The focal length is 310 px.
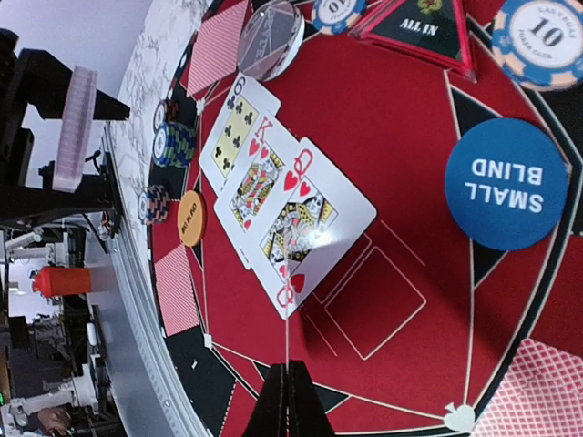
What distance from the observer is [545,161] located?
0.083 metres

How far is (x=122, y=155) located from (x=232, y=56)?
345 millimetres

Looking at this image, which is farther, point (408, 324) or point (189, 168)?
point (189, 168)

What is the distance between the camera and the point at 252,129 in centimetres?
20.7

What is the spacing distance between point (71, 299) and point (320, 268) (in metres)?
3.499

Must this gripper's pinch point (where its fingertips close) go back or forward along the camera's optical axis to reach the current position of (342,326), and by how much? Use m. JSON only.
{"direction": "forward", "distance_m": 0.056}

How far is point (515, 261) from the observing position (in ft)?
0.305

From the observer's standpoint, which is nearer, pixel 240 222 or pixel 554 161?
pixel 554 161

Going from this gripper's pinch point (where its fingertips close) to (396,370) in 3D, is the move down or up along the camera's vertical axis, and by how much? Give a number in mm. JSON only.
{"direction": "down", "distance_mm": 18}

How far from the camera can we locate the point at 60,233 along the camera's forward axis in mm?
1174

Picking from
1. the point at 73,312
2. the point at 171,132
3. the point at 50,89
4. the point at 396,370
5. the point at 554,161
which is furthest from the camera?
the point at 73,312

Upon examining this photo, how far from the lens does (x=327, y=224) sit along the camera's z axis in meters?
0.159

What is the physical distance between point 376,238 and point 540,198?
7.4 cm

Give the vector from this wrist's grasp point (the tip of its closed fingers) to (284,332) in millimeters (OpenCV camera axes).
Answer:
(-1, 18, 86)

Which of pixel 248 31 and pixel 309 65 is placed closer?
pixel 309 65

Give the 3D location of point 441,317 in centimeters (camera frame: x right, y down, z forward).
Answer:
(6.4, 4.1, 11.3)

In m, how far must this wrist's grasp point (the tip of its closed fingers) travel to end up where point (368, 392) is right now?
0.069

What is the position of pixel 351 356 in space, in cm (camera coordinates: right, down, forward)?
(3.4, 7.0, 14.5)

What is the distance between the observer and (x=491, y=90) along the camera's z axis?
9.8cm

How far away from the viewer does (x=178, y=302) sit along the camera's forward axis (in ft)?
0.950

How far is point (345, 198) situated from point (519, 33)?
10.7cm

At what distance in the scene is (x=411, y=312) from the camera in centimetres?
12.4

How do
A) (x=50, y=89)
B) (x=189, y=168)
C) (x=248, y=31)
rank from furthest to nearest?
(x=189, y=168)
(x=248, y=31)
(x=50, y=89)

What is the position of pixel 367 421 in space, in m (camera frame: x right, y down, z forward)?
(0.043, 0.106, 0.134)

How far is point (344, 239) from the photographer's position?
0.497ft

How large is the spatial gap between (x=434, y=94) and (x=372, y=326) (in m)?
0.108

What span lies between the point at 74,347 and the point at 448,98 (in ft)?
11.401
